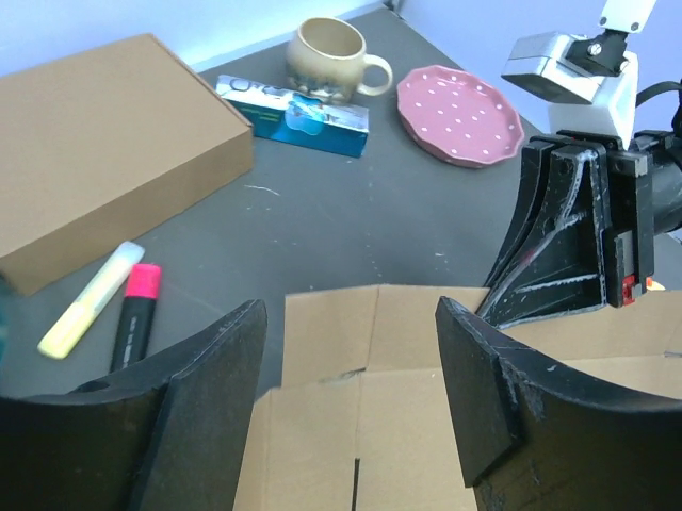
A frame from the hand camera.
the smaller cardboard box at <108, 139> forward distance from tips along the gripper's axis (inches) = 9.9
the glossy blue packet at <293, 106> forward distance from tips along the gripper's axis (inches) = 14.7
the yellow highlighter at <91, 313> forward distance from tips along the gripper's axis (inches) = 4.3
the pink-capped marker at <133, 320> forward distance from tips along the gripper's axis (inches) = 4.1
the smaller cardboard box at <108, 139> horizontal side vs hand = left
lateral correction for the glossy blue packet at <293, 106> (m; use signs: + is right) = -0.068
